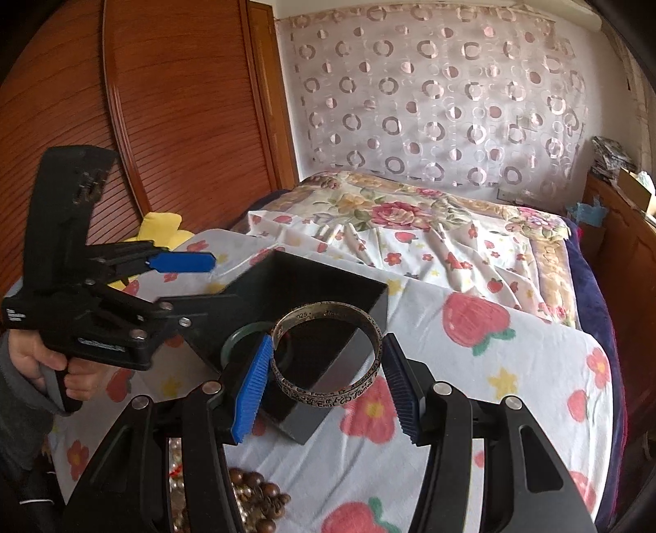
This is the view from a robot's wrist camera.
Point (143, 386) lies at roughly 0.195 meters from the camera.
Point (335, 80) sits 1.525 meters from the camera.
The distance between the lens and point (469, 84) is 1.112 meters.
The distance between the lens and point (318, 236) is 0.883 meters.
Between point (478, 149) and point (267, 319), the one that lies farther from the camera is point (478, 149).
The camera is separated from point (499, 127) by 1.193 meters.
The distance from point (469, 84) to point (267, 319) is 1.874 meters.
